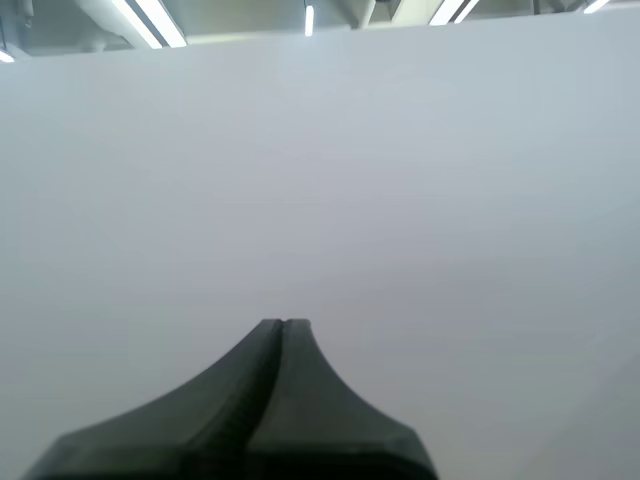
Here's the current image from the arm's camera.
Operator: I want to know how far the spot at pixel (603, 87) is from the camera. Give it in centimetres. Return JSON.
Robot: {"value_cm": 41.9}
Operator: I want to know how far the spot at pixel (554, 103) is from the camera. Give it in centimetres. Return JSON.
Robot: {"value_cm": 41.8}
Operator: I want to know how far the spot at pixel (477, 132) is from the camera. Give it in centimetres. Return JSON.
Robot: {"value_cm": 41.6}
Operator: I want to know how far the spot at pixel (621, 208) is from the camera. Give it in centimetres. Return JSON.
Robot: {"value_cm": 43.0}
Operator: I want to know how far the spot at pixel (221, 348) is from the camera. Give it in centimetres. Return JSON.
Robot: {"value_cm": 42.5}
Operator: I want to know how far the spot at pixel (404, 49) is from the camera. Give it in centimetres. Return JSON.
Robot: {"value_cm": 40.7}
